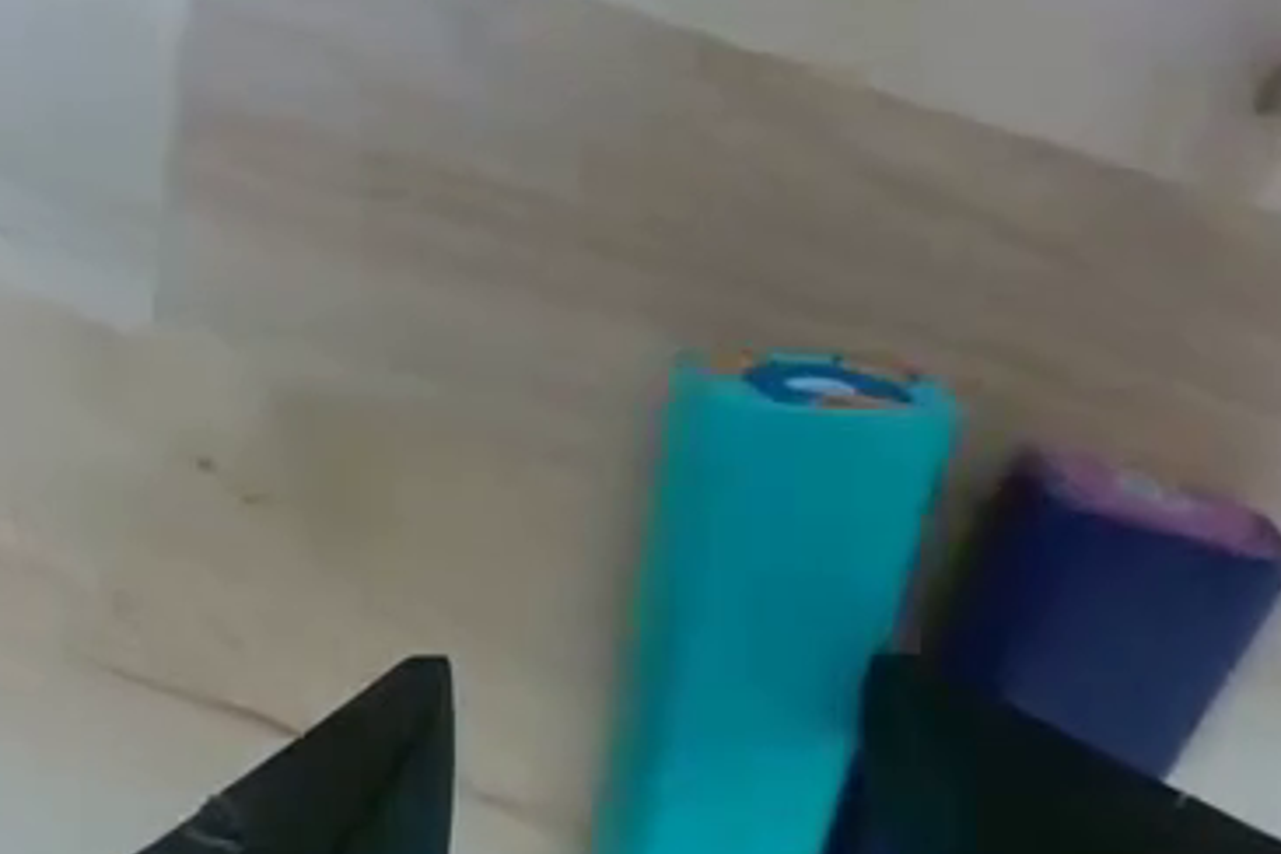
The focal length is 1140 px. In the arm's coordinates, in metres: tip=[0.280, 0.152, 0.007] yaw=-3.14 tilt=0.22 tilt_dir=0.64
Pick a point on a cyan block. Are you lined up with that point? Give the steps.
Cyan block: at (743, 687)
Going straight down, the gripper lands at: (689, 705)
Gap right in the picture ≈ 0.005 m
Gap up in the picture ≈ 0.002 m
Picture right, in the arm's axes = (cos(yaw), sin(yaw)) = (cos(-3.14), sin(-3.14)) = (-1.000, -0.002)
Picture up, in the arm's axes = (-sin(yaw), cos(yaw)) = (0.002, -1.000)
Move = gap right · picture right + gap up · picture up = 0.005 · (-1.000, -0.002) + 0.002 · (0.002, -1.000) = (-0.005, -0.002) m
New position = tip + move = (0.280, 0.152) + (-0.005, -0.002) = (0.275, 0.150) m
Length of the move = √((-0.005)² + (-0.002)²) = 0.005 m
Lined up (within 0.02 m)? 0.005 < 0.02, so yes
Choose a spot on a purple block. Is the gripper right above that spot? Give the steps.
Purple block: at (1083, 656)
Going straight down, the gripper lands at: (689, 705)
Gap right in the picture ≈ 0.036 m
Gap up in the picture ≈ 0.007 m
Picture right, in the arm's axes = (cos(yaw), sin(yaw)) = (cos(-3.14), sin(-3.14)) = (-1.000, -0.002)
Picture up, in the arm's axes = (-sin(yaw), cos(yaw)) = (0.002, -1.000)
Move = gap right · picture right + gap up · picture up = 0.036 · (-1.000, -0.002) + 0.007 · (0.002, -1.000) = (-0.036, -0.007) m
New position = tip + move = (0.280, 0.152) + (-0.036, -0.007) = (0.244, 0.145) m
Length of the move = √((-0.036)² + (-0.007)²) = 0.037 m
Lined up (within 0.02 m)? 0.037 ≥ 0.02, so no
